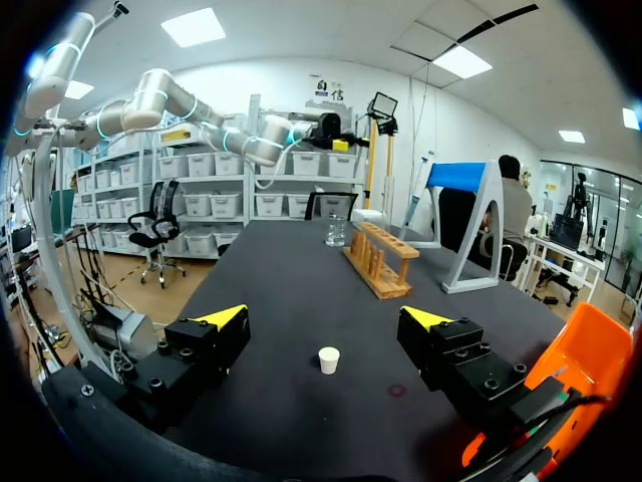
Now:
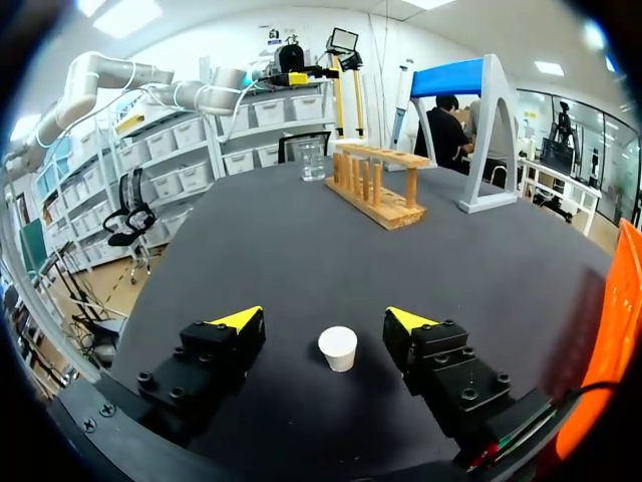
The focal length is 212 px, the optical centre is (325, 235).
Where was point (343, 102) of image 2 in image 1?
[374, 166]
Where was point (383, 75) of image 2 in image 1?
[416, 142]
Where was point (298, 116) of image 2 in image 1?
[331, 173]
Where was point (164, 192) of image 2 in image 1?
[193, 210]
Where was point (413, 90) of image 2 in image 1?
[429, 180]
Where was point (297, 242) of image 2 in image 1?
[313, 295]
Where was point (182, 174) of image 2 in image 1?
[214, 199]
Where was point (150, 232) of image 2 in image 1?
[171, 243]
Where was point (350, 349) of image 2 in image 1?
[335, 358]
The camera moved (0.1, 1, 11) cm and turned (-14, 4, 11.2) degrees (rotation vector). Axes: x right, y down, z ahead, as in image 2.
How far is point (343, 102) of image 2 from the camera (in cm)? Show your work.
In image 1: (374, 166)
Lens distortion: too large to triangulate
Depth ≈ 217.2 cm
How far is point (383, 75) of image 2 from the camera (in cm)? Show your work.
In image 1: (416, 142)
Lens distortion: too large to triangulate
Depth ≈ 211.3 cm
